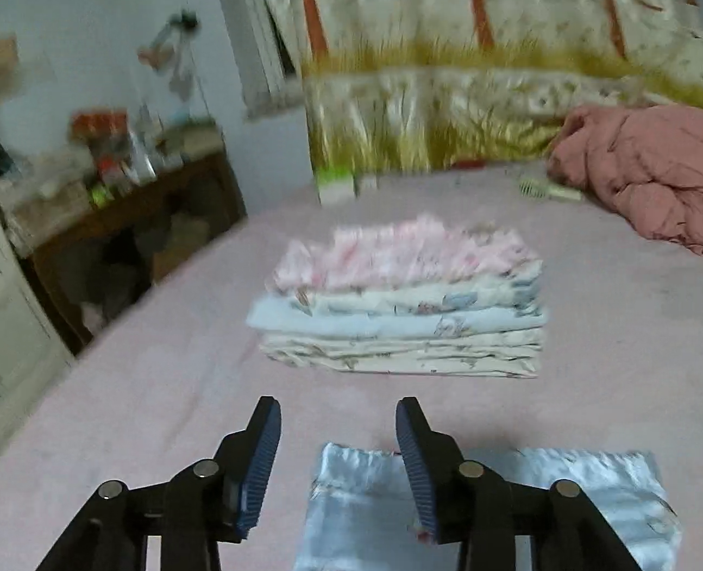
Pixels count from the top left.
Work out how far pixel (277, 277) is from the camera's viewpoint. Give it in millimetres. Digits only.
407
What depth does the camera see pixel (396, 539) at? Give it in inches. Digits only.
7.8
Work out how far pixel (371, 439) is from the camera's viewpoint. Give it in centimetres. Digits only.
29.3
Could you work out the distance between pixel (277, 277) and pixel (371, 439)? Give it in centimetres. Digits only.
22.1
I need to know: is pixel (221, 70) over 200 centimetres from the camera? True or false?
false
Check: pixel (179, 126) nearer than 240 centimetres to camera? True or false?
true
